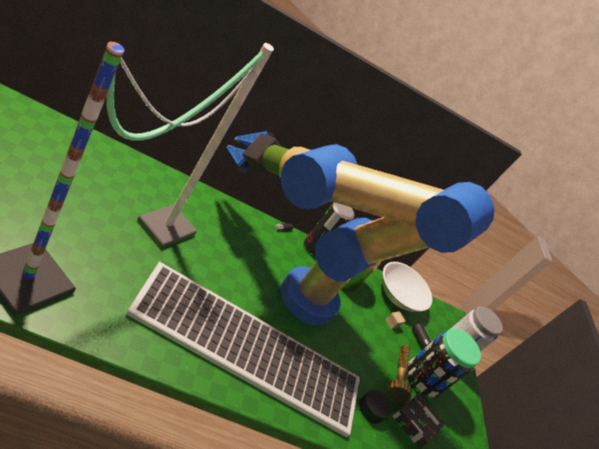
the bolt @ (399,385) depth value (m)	1.14
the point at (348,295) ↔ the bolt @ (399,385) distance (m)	0.24
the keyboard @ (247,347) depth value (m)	1.06
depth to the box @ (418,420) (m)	1.13
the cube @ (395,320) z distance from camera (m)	1.31
